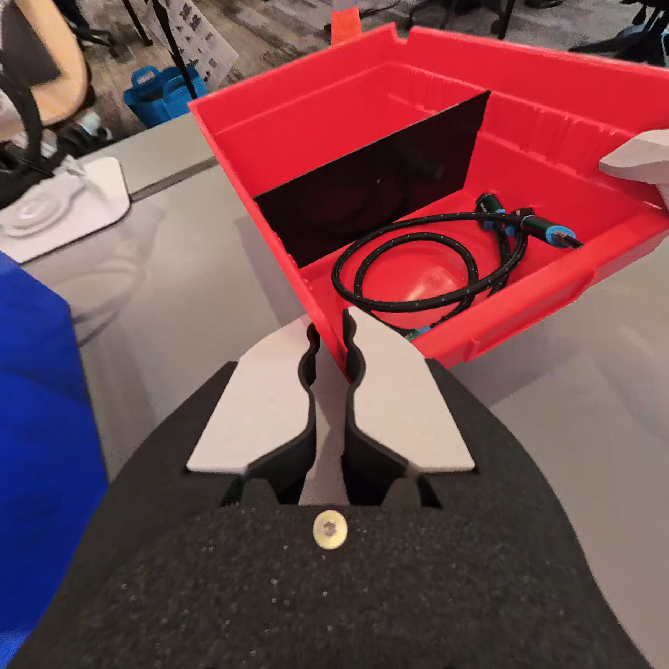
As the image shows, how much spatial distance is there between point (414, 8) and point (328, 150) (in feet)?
9.423

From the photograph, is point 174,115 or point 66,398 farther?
point 174,115

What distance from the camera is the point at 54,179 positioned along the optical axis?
0.402 m

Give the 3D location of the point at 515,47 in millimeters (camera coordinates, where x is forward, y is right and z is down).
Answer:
(185, 119, -189)

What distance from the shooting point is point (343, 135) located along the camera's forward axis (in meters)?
0.302

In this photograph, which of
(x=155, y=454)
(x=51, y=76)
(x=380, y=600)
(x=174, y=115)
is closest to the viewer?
(x=380, y=600)

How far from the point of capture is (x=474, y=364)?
0.208m

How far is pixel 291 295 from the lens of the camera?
26.1cm

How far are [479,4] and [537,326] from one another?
3259 millimetres

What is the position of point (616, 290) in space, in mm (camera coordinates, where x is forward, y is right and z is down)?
(221, 221, -34)

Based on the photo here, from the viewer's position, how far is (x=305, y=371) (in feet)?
0.314

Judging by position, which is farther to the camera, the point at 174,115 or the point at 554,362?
the point at 174,115

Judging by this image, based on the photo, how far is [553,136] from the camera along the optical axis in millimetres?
186

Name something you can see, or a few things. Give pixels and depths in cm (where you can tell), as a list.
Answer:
- red bin (414, 116)
- blue bin (36, 416): 17.6 cm
- grey tabletop (174, 289): 28.3 cm

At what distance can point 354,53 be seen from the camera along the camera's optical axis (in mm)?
261

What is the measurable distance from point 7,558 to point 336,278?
8.69 inches

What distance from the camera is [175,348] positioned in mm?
250

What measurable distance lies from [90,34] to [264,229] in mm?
4524
